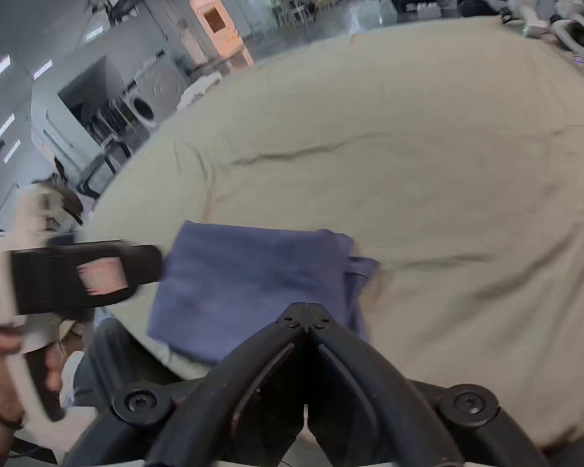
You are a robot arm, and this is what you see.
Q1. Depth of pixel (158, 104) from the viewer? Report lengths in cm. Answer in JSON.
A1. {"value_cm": 208.0}

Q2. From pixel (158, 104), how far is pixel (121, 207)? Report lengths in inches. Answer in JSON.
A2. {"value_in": 85.5}

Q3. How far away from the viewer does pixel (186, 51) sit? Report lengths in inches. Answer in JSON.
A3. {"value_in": 213.4}

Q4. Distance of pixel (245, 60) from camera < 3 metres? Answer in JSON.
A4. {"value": false}

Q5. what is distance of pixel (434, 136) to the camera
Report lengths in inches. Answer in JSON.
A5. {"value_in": 10.4}

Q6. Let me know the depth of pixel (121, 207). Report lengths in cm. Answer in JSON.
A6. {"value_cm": 62.0}

